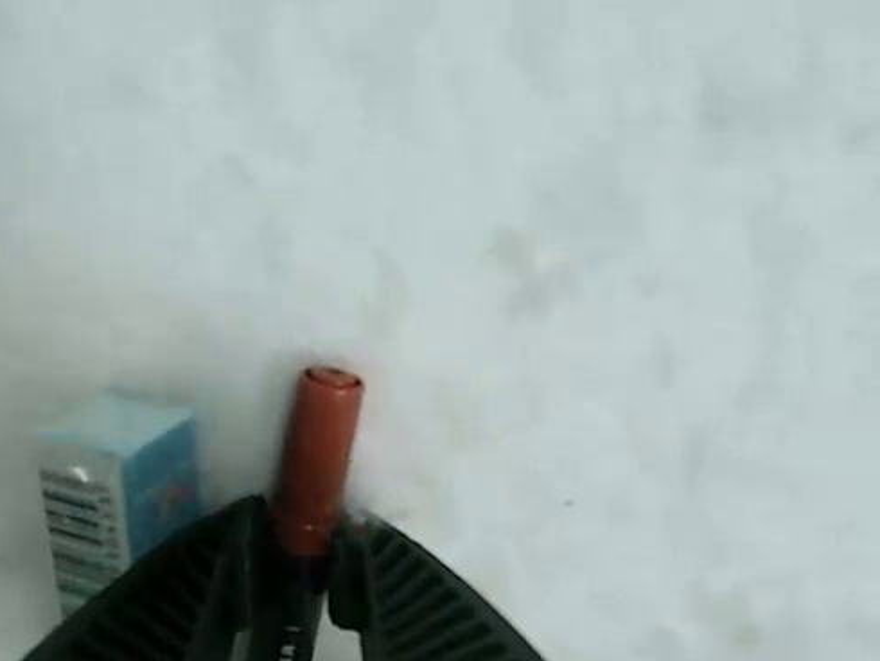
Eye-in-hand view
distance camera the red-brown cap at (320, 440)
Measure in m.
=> 0.134 meters.
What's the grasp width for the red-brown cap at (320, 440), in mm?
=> 11 millimeters.
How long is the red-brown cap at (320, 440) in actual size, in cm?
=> 3.2 centimeters.
